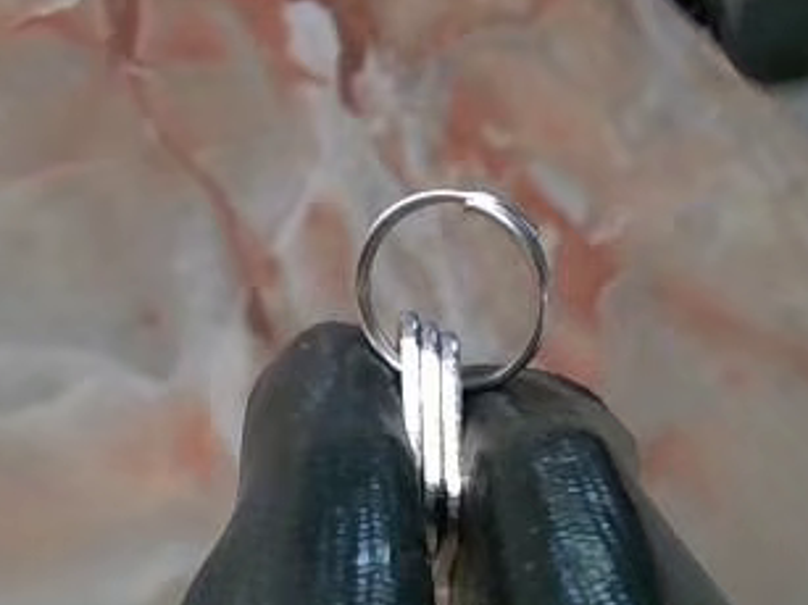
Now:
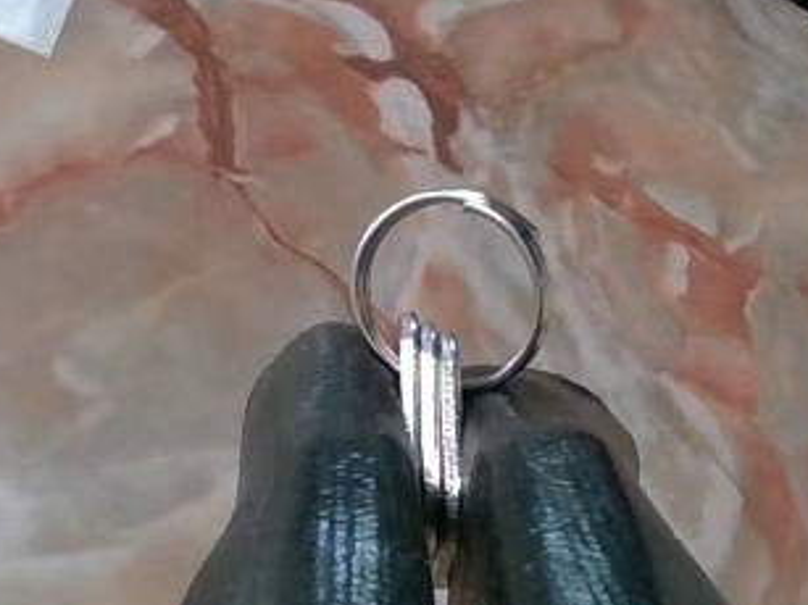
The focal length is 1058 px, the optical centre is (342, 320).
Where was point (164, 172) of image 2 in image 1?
[59, 47]
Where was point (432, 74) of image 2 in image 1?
[347, 7]
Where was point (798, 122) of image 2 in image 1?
[671, 131]
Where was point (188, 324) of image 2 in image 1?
[60, 214]
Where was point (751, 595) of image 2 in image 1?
hidden
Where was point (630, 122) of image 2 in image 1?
[524, 97]
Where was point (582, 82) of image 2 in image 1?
[486, 48]
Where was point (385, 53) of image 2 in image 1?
out of view
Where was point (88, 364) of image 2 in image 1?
out of view
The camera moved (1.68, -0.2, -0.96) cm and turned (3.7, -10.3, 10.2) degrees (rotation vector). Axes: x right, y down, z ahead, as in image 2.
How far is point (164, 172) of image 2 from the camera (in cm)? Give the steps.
Match in image 1: (59, 47)
Lens distortion: small
Without the rotation = (59, 47) rotated by (-3.7, 10.3, -10.2) degrees = (221, 162)
Parallax in x = 221 - 164 = 57 px
Pixels from centre = 221 - 342 = -121 px
Depth = (focal length * move right - pixels from centre * move ahead) / parallax = (1058 * 1.68 - (-121) * (-0.96)) / 57 = (1777.44 - 116.16) / 57 = 1661.28 / 57 = 29.1 cm
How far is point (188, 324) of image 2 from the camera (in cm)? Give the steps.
Match in image 1: (60, 214)
Lens distortion: small
Without the rotation = (60, 214) rotated by (-3.7, 10.3, -10.2) degrees = (248, 318)
Parallax in x = 248 - 188 = 60 px
Pixels from centre = 248 - 342 = -94 px
Depth = (focal length * move right - pixels from centre * move ahead) / parallax = (1058 * 1.68 - (-94) * (-0.96)) / 60 = (1777.44 - 90.24) / 60 = 1687.2 / 60 = 28.1 cm
